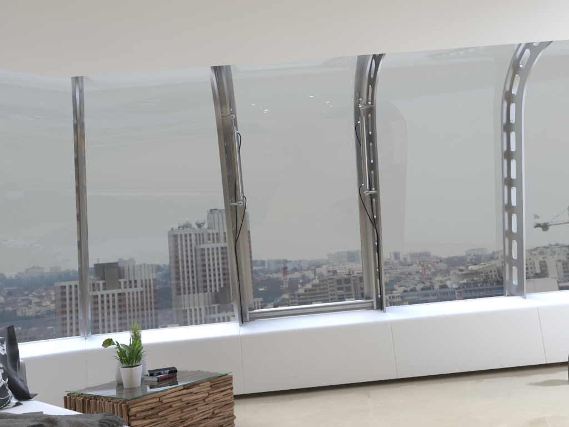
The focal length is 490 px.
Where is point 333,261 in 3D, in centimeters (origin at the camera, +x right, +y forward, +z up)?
(55, 547, -53)

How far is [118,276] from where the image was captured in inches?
212

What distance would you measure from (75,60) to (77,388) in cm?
254

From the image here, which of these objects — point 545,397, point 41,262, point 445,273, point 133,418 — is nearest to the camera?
point 133,418

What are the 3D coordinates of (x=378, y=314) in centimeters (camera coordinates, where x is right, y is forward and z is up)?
(100, 521, -107)

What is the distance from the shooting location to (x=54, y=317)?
5235 millimetres

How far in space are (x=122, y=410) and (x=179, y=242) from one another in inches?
90.1

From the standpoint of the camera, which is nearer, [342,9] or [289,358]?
[342,9]

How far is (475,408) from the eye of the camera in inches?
150

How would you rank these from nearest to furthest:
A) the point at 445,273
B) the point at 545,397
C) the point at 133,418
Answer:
the point at 133,418
the point at 545,397
the point at 445,273

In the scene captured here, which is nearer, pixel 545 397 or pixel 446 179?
pixel 545 397

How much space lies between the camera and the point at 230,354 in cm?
494

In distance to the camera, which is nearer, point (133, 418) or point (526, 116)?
point (133, 418)

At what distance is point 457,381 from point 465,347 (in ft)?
1.22

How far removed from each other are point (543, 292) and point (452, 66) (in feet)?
9.12

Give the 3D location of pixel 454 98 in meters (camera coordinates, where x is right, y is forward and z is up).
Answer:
(1.82, 5.26, 1.22)

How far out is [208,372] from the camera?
4091 millimetres

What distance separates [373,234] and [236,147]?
1.77 metres

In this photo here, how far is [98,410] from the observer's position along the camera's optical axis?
3.49 meters

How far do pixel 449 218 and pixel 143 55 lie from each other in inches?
142

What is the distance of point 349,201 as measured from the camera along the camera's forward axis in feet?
17.7

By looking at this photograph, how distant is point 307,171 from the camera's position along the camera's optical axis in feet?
17.5

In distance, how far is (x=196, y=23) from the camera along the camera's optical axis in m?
3.39
